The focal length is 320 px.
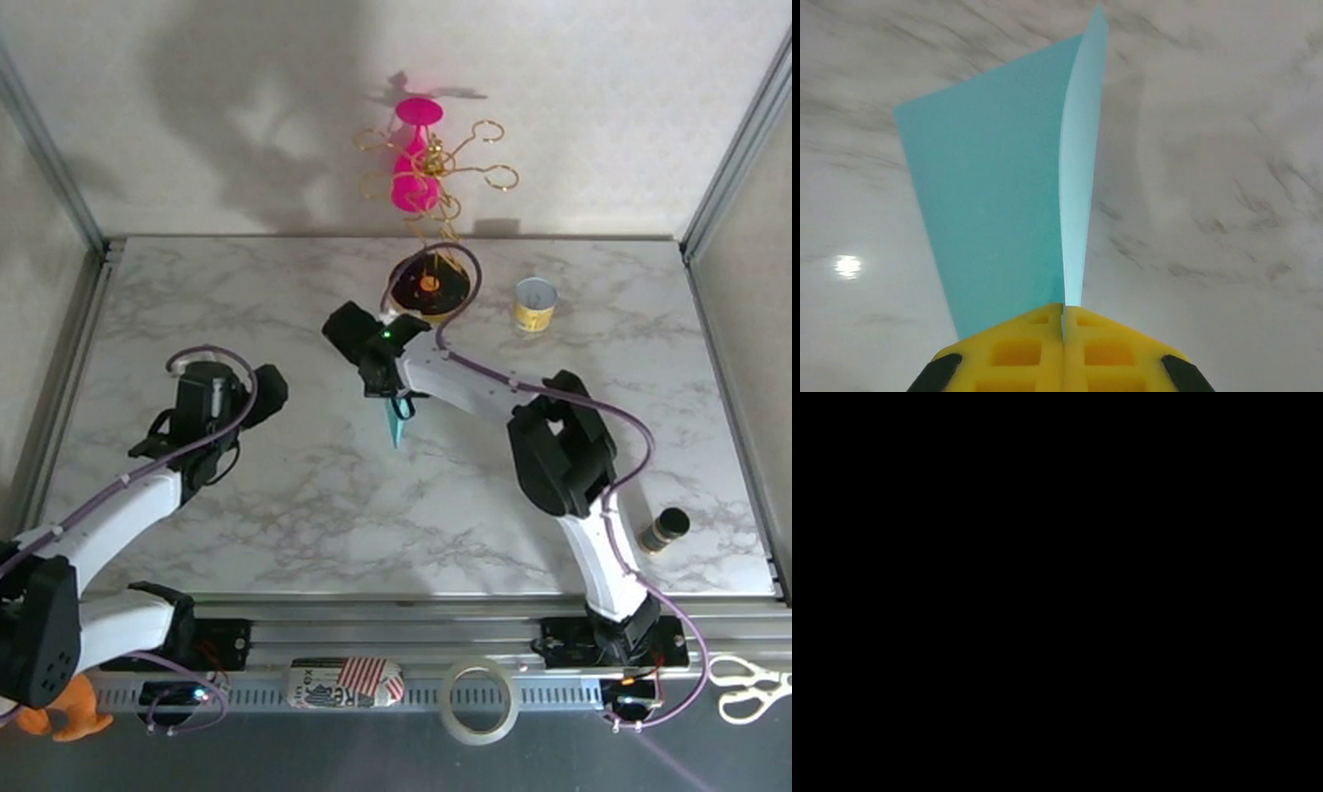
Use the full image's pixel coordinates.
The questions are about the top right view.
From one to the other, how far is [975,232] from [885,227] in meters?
0.044

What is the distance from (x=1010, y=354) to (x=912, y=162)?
12.3 centimetres

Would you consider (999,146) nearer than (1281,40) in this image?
Yes

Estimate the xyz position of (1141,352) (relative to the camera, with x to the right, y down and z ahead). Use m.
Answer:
(0.016, 0.031, 0.065)

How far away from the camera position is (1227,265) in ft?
0.572

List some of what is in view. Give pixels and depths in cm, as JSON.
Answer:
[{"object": "paper plane", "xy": [996, 187], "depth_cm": 16.4}]

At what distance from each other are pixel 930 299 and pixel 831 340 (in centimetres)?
4.9

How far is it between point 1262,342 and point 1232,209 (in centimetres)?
7.3

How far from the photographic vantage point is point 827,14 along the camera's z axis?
163 millimetres

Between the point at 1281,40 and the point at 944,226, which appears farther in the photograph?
the point at 1281,40

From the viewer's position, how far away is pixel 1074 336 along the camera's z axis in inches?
2.79

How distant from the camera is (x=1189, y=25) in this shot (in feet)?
0.600

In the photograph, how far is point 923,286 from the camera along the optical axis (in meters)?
0.158

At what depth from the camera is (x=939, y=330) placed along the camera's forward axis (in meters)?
0.157

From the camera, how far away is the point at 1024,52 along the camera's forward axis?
17.2 cm

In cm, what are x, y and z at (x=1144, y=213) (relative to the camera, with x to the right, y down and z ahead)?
(4.5, 0.8, 17.2)

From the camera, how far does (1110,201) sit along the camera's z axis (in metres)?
0.170
